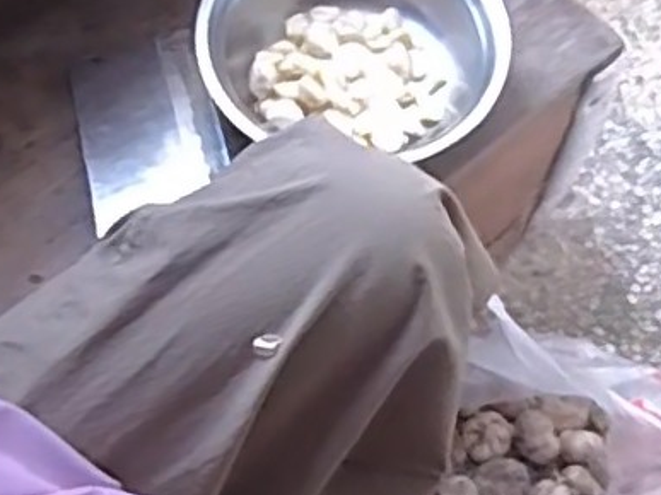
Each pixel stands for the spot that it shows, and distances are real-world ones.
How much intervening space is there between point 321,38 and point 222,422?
352 mm

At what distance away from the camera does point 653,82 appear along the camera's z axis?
3.441 ft

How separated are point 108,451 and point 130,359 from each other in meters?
0.044

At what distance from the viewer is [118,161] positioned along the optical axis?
68.0 cm

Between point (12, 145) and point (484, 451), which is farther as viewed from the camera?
point (484, 451)

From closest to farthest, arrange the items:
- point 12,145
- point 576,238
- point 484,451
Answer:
point 12,145 < point 484,451 < point 576,238

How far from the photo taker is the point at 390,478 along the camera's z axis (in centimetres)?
52.6

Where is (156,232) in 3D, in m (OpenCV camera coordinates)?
(-0.075, -0.006, 0.437)

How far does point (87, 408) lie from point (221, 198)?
4.24 inches

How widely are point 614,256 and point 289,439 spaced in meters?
0.585

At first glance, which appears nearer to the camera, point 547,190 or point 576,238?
point 547,190

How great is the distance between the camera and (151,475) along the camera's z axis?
1.436 ft

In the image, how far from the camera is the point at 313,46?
0.702m

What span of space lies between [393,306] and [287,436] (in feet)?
0.260

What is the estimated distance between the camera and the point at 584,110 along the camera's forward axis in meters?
0.771

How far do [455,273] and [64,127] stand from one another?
34.9cm

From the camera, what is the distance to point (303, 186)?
43.5 cm

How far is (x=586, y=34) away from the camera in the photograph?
0.732 m

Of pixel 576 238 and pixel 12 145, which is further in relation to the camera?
pixel 576 238

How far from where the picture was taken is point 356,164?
0.446 meters

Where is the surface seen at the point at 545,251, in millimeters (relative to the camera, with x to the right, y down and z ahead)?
(208, 5, 949)

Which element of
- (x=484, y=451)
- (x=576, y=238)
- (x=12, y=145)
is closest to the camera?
(x=12, y=145)

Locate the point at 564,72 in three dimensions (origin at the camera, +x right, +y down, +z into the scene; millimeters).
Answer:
(170, -126, 720)
